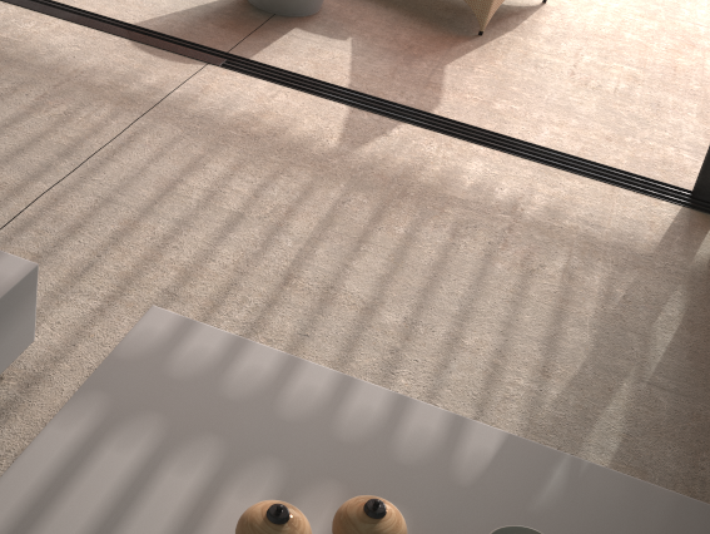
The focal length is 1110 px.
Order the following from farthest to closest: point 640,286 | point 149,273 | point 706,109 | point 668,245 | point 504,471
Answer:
point 706,109, point 668,245, point 640,286, point 149,273, point 504,471

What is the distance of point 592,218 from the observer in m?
3.38

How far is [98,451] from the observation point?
1.86 m

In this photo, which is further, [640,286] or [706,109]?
[706,109]

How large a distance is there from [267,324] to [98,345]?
1.34 feet

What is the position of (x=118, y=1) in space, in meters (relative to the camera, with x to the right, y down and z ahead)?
(-0.92, -1.03, 4.20)

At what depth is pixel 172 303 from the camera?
2649 mm

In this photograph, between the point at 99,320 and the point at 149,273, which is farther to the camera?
the point at 149,273

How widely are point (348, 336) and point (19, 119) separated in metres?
1.29

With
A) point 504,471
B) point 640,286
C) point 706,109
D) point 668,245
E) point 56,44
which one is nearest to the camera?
point 504,471

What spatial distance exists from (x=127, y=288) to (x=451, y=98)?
1.74 m

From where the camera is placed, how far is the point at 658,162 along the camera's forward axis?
385 cm

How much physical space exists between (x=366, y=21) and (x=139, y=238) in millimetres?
1979

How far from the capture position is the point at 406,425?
207 centimetres

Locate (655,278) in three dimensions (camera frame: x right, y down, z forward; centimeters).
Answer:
(84, 3, 316)

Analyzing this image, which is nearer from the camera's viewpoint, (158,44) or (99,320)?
(99,320)

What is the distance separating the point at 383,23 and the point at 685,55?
1360mm

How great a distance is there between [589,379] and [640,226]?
0.85 meters

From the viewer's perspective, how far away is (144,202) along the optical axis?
2999mm

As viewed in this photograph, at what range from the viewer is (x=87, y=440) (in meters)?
1.88

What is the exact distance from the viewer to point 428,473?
197 centimetres

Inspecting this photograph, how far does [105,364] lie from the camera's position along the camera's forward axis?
6.72 feet

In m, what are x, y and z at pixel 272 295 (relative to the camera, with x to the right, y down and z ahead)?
(-0.21, 0.07, 2.75)
